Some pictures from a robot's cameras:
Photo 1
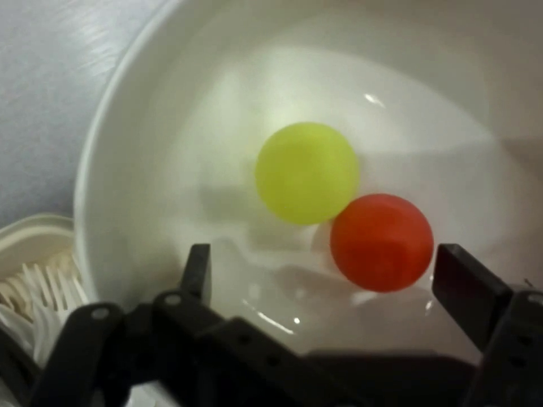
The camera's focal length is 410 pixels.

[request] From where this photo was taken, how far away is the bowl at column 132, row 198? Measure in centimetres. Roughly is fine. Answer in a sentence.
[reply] The depth of the bowl at column 132, row 198 is 15 centimetres.
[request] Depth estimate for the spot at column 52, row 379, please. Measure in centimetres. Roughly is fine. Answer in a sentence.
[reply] The range from the camera to the spot at column 52, row 379 is 8 centimetres.
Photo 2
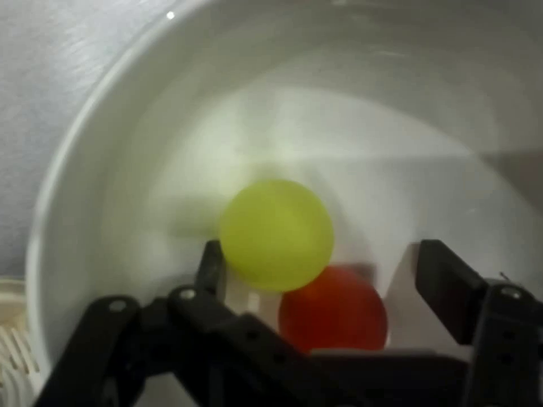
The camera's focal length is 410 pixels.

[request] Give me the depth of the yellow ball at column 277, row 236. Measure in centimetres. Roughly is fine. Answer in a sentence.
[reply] The yellow ball at column 277, row 236 is at a depth of 14 centimetres.
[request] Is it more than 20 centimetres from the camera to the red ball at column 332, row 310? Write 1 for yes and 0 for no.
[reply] 0
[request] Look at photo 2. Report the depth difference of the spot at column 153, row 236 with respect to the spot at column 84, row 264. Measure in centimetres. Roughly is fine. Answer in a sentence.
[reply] From the camera, the spot at column 153, row 236 is more distant than the spot at column 84, row 264 by 4 centimetres.
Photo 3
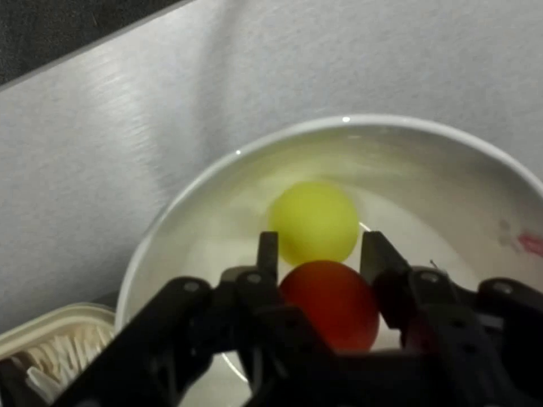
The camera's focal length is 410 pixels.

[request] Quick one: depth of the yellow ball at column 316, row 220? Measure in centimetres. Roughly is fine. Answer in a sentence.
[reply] The z-distance from the camera to the yellow ball at column 316, row 220 is 19 centimetres.
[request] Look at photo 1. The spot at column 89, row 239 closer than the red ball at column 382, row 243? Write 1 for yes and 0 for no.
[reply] 1
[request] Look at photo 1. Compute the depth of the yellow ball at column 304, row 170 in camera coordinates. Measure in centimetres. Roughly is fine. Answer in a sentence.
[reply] Along the camera's viewing axis, the yellow ball at column 304, row 170 is 17 centimetres out.
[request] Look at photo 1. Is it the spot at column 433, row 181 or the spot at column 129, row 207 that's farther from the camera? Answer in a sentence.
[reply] Looking at the spot at column 433, row 181 and the spot at column 129, row 207, the one further back is the spot at column 433, row 181.
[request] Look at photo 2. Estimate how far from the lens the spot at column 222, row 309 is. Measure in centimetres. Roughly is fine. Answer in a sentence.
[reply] Looking through the camera, the spot at column 222, row 309 is about 11 centimetres away.
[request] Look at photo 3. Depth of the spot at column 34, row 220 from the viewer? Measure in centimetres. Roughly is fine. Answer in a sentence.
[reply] The z-distance from the camera to the spot at column 34, row 220 is 22 centimetres.
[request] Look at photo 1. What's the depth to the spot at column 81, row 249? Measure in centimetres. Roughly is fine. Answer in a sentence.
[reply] From where the picture was taken, the spot at column 81, row 249 is about 12 centimetres away.
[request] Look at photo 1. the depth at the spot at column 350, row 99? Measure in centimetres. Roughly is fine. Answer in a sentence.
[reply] Relative to the camera, the spot at column 350, row 99 sits at a depth of 18 centimetres.
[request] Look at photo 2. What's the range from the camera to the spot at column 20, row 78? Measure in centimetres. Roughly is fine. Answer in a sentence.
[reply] Measured from the camera, the spot at column 20, row 78 is 15 centimetres away.
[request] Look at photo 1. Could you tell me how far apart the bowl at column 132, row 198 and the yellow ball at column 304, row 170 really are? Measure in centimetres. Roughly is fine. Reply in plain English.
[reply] Straight-line distance, the bowl at column 132, row 198 to the yellow ball at column 304, row 170: 7 centimetres.
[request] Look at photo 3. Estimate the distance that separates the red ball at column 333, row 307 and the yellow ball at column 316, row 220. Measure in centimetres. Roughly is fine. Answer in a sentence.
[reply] The yellow ball at column 316, row 220 lies at a distance from the red ball at column 333, row 307 of about 5 centimetres.
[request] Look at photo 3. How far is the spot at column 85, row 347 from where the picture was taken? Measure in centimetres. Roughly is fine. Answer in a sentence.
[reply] From the lens, the spot at column 85, row 347 is about 22 centimetres away.
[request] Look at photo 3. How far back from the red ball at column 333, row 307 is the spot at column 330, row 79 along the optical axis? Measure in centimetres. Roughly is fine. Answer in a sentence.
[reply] The additional distance from the camera to the spot at column 330, row 79, beyond the red ball at column 333, row 307, is 6 centimetres.
